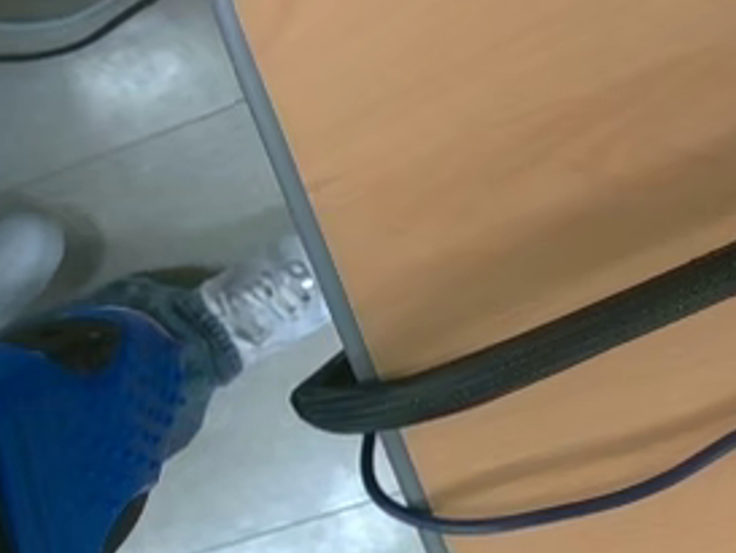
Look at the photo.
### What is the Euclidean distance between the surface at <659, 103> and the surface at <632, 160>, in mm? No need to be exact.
19

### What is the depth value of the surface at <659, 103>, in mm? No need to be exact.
314

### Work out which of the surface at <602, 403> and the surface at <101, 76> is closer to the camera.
surface at <602, 403>

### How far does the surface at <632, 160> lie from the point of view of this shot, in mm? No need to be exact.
319

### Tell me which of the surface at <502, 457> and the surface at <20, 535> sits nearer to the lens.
surface at <20, 535>

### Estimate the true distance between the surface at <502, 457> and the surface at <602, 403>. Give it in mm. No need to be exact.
38

